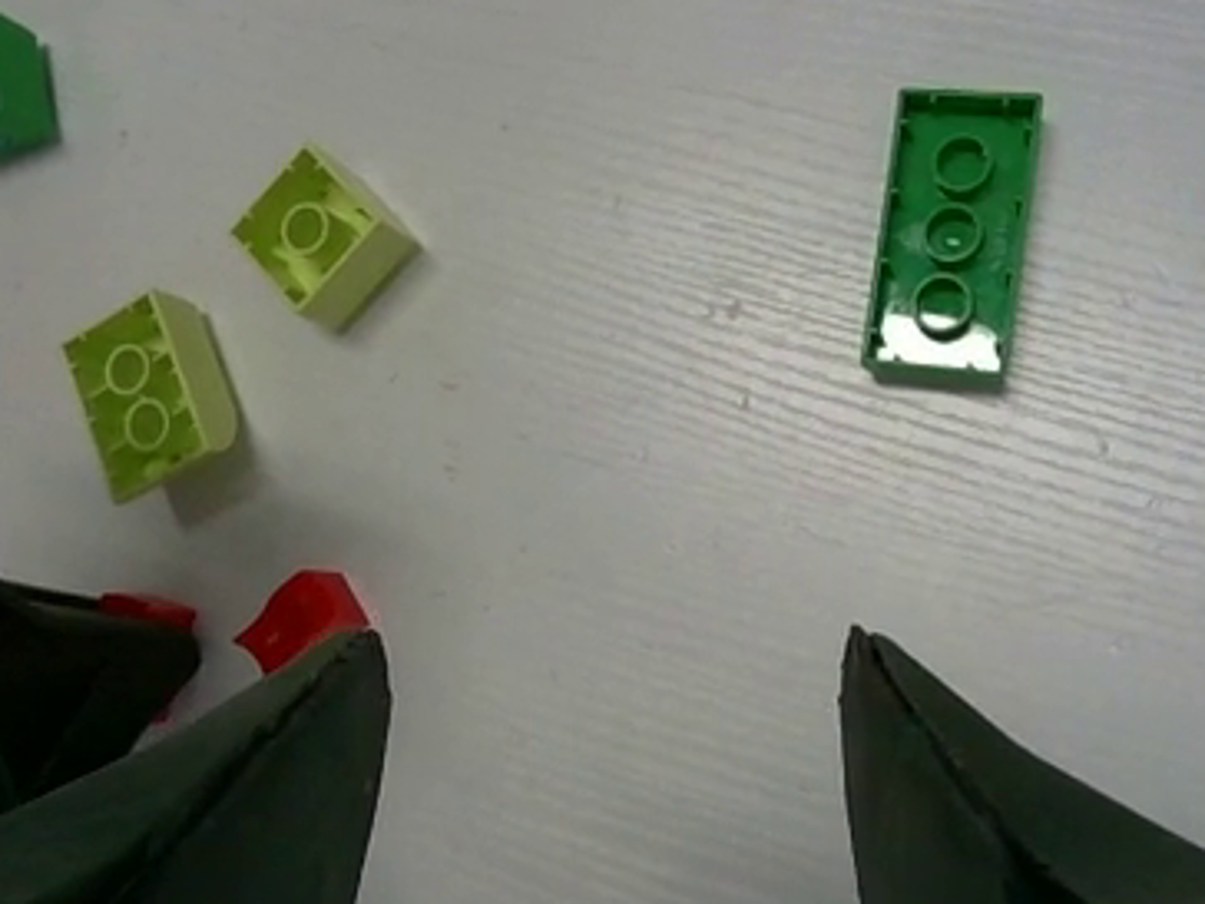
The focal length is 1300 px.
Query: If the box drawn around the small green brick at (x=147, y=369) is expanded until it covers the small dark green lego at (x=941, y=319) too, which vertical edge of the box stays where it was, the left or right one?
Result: left
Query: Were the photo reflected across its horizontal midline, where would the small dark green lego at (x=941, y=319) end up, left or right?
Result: right
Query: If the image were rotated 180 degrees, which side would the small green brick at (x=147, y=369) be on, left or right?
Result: right
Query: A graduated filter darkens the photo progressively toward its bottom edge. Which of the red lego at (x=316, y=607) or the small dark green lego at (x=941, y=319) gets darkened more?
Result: the red lego
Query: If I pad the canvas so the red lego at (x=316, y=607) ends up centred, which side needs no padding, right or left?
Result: right
